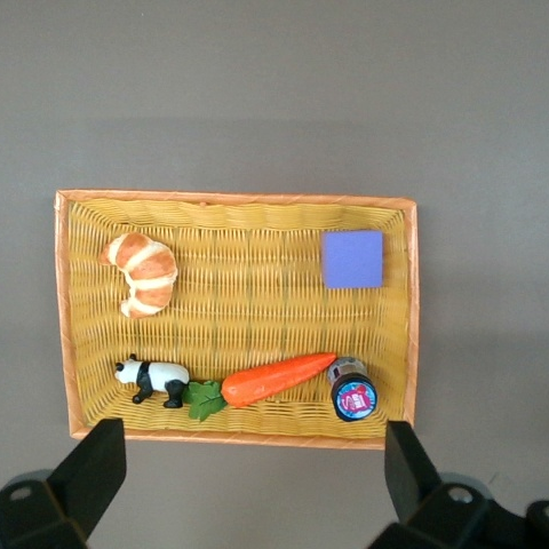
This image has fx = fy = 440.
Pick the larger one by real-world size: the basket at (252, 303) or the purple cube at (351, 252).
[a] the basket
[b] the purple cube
[a] the basket

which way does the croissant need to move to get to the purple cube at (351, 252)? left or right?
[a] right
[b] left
[a] right

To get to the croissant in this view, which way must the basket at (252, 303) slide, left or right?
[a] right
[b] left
[b] left

